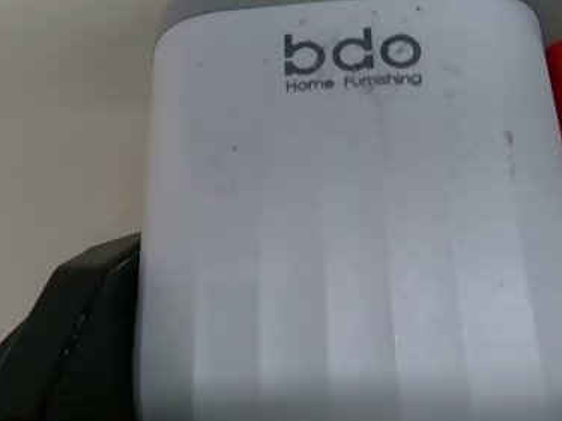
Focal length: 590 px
- Can you tell if the point at column 335, row 176 is more than 10 centimeters away from the camera? Reply YES or NO.
- NO.
- Is the point at column 265, row 14 in excess of 5 centimeters from the lens? Reply YES or NO.
- YES.
- the depth at the point at column 18, row 355? No need to be exact. Tell me briefly.
- Depth: 6 centimeters.
- Give the depth of the point at column 325, row 278 relative to the camera. No need to be exact. Tell me briefly.
- Looks like 7 centimeters.
- So how far away from us is the point at column 528, row 217 in this picture? No need to be exact. Tell me briefly.
- 7 centimeters.
- What's the depth to the point at column 268, row 92? No need to be exact. Tell me briefly.
- About 8 centimeters from the camera.
- Camera-to-point at column 540, row 259 range? No need to be exact. Tell me briefly.
- Depth: 7 centimeters.
